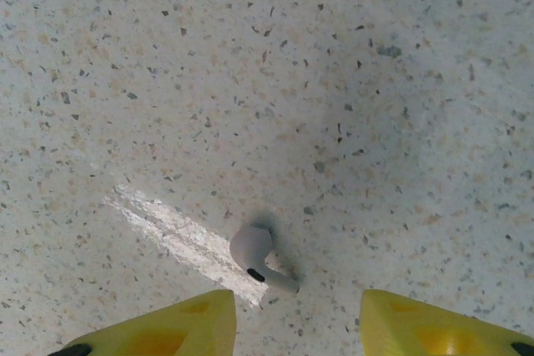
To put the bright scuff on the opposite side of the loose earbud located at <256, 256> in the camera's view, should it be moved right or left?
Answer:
right
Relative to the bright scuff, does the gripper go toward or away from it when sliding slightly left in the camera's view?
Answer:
toward
